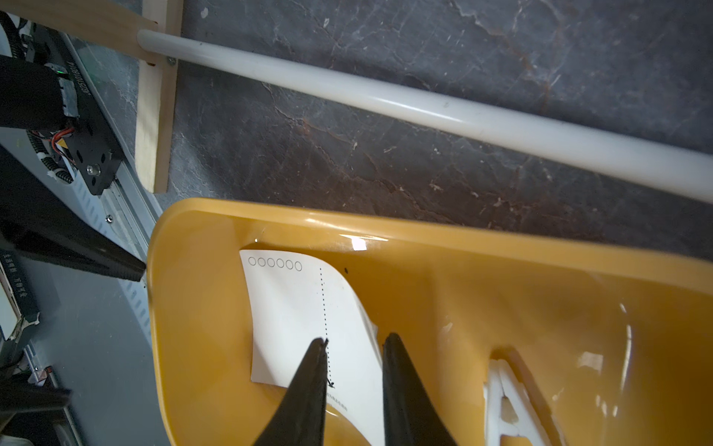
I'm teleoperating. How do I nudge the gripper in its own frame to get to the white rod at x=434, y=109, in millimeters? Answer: Right: 34 mm, then up: 78 mm, then forward: 51 mm
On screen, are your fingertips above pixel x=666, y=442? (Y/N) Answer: Y
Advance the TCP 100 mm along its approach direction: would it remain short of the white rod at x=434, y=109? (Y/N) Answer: N
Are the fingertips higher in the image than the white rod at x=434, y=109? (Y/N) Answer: N
